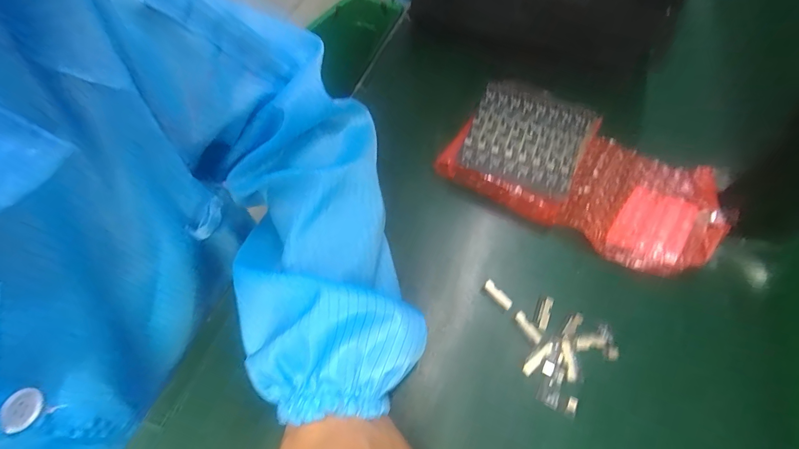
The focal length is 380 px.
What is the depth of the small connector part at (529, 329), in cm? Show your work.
Endpoints: (515, 313), (540, 342)
True size ≈ 2.7 cm
Size in the image = sqrt((540 - 515)^2 + (342 - 313)^2) = 38 px
Distance from the camera = focal length * true size / size in the image = 380 * 2.7 / 38 = 27.0 cm
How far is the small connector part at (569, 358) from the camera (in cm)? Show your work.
Endpoints: (564, 335), (574, 382)
True size ≈ 3.3 cm
Size in the image = sqrt((574 - 564)^2 + (382 - 335)^2) = 48 px
Distance from the camera = focal length * true size / size in the image = 380 * 3.3 / 48 = 26.1 cm
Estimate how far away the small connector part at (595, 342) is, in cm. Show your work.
Endpoints: (574, 347), (618, 347)
True size ≈ 3.0 cm
Size in the image = 618 - 574 = 44 px
Distance from the camera = focal length * true size / size in the image = 380 * 3.0 / 44 = 25.9 cm
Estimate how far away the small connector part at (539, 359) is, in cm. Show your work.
Endpoints: (552, 342), (523, 373)
True size ≈ 2.9 cm
Size in the image = sqrt((552 - 523)^2 + (373 - 342)^2) = 42 px
Distance from the camera = focal length * true size / size in the image = 380 * 2.9 / 42 = 26.2 cm
